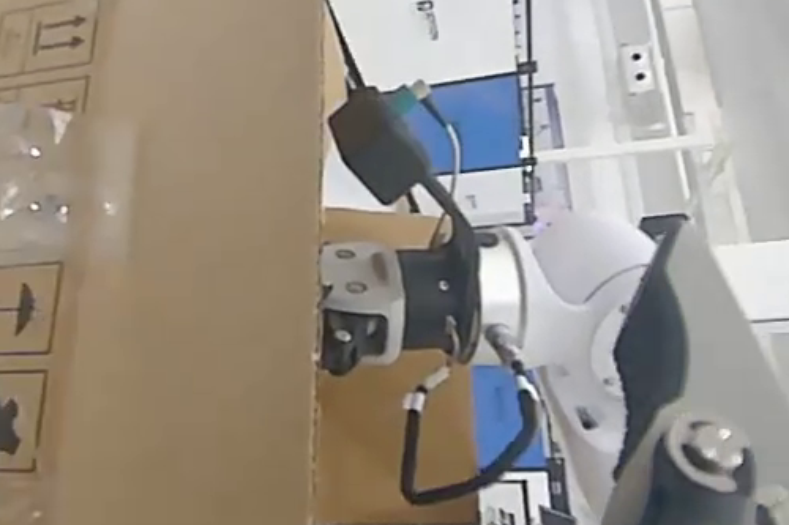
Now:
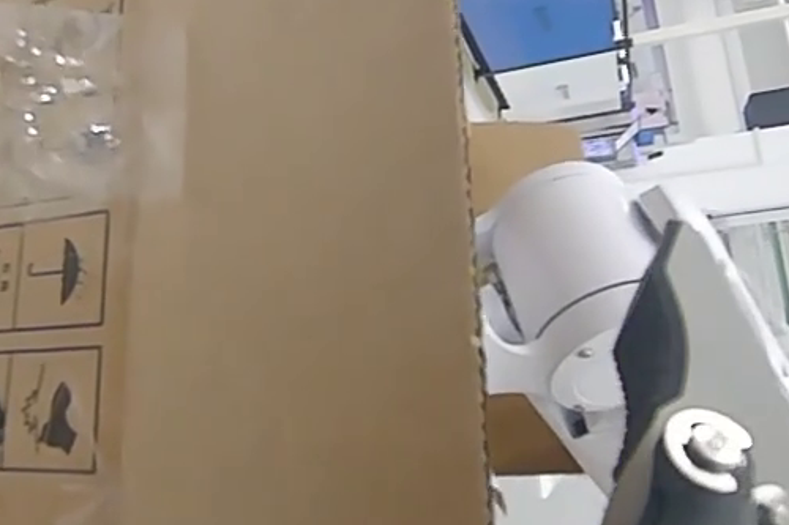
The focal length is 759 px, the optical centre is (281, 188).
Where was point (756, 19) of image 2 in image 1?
[651, 148]
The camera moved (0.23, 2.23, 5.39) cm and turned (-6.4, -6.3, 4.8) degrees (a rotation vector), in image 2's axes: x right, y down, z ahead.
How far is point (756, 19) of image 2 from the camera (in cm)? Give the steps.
Match in image 1: (651, 148)
Lens distortion: too large to triangulate
Estimated depth ~ 552.6 cm
